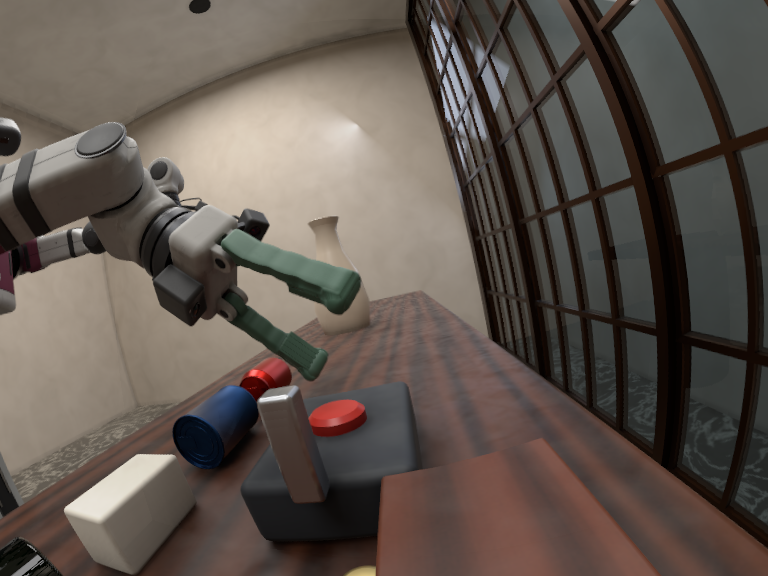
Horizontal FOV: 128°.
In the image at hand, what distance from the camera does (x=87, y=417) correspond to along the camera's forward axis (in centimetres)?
252.2

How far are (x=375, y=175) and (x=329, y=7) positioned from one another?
1829 millimetres

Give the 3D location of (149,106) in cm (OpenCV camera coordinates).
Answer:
(-288.2, -223.1, 310.8)

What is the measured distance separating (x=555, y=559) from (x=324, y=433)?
0.176m

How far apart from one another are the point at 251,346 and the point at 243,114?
2496 millimetres

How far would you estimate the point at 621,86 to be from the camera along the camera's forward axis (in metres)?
0.660

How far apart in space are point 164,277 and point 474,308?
319.8 cm

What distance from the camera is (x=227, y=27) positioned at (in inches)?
93.98

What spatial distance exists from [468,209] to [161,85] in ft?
11.888

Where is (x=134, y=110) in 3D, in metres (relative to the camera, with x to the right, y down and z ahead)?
(-3.072, -2.185, 3.036)

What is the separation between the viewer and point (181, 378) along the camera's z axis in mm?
3356

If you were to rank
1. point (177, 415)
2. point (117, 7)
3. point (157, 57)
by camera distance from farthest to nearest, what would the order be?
point (157, 57)
point (117, 7)
point (177, 415)

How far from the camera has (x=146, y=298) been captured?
3.321 meters

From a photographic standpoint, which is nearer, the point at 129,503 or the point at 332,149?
the point at 129,503

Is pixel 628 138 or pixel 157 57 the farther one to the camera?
pixel 157 57

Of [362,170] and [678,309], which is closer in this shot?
[678,309]

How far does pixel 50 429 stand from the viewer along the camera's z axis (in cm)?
197.4

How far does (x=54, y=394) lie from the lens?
216.3 cm

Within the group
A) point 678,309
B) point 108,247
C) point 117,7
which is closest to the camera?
point 108,247

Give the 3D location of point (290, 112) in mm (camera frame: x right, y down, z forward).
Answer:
(-978, -1835, 3175)

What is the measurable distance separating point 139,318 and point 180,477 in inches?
163.68

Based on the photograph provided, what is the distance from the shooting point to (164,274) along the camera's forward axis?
0.686 ft

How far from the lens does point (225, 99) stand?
10.438 feet
